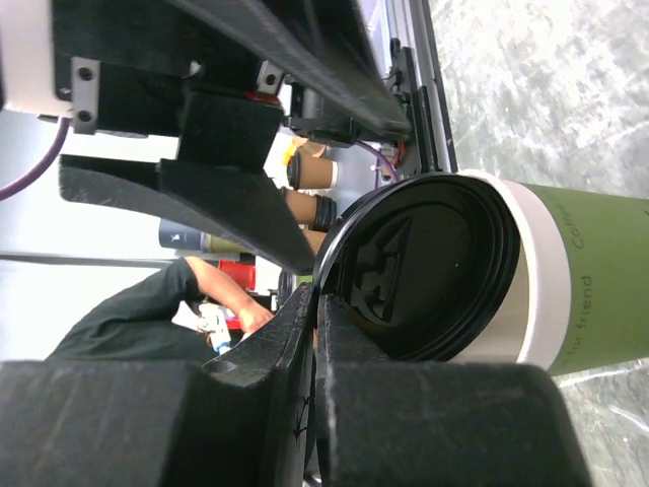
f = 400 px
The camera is 19.8 centimeters above the table.
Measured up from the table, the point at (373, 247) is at 15.1 centimeters.
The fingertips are 17.0 centimeters off the table.
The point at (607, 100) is 0.0 centimeters above the table.
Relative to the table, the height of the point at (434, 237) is 12.5 centimeters.
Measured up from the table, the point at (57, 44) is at 27.0 centimeters.
